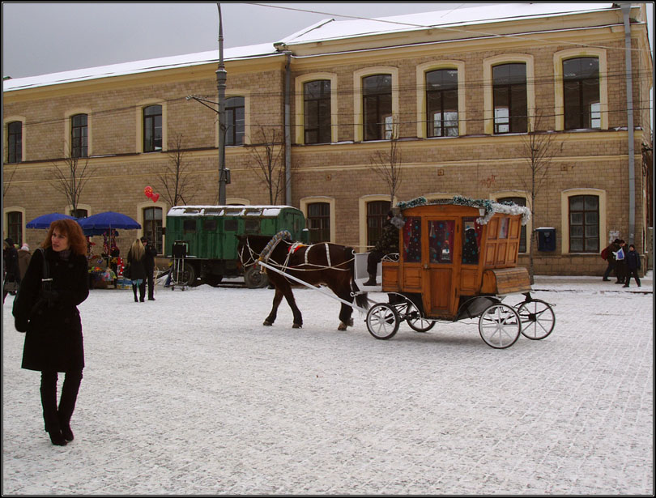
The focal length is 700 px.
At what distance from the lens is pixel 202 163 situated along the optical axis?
3088cm

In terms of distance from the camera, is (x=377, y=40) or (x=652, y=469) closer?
(x=652, y=469)

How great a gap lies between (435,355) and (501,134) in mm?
18007

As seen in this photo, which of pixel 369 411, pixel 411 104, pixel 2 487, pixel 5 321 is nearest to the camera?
pixel 2 487

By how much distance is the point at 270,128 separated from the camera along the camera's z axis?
29.5 m

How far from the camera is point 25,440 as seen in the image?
5.80 m

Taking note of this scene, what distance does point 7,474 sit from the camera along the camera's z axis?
4961 millimetres

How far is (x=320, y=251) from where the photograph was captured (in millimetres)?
13148

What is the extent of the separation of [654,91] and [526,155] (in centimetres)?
1643

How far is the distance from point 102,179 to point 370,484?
3098cm

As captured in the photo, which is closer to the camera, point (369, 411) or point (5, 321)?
point (369, 411)

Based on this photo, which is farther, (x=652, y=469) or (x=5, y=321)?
(x=5, y=321)

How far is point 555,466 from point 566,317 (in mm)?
10115

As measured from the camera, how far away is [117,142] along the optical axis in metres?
32.9

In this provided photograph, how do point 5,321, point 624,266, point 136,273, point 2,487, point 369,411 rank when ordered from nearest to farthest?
point 2,487
point 369,411
point 5,321
point 136,273
point 624,266

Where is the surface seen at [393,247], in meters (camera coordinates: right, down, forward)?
(1.08, -0.03, 11.65)

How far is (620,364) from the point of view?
9.00 metres

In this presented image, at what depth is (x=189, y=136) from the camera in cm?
3116

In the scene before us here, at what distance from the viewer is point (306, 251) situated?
43.6 ft

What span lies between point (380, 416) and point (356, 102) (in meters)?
23.2

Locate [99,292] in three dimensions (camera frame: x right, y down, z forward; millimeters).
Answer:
(-7515, 1436, 23062)

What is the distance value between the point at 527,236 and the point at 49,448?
2250cm

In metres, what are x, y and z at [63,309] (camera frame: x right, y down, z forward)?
(-2.14, 0.49, 5.69)
